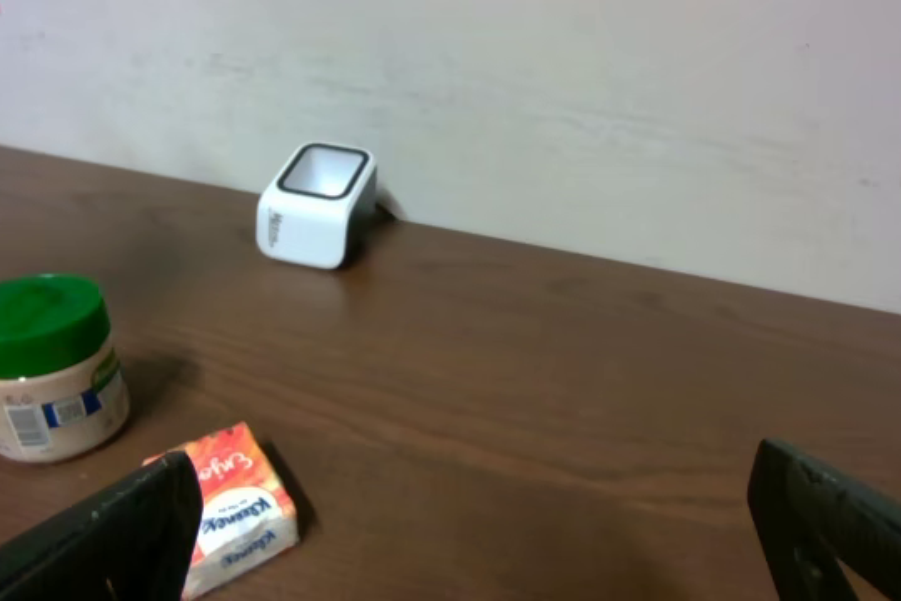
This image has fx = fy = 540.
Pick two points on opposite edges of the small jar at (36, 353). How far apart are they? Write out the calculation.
Real size ≈ 9.8 cm
Opposite edges: (12, 280), (70, 456)
Size in pixels = √((70 − 12)² + (456 − 280)²) = 185 px
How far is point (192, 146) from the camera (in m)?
0.647
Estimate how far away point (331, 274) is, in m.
0.503
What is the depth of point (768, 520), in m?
0.091
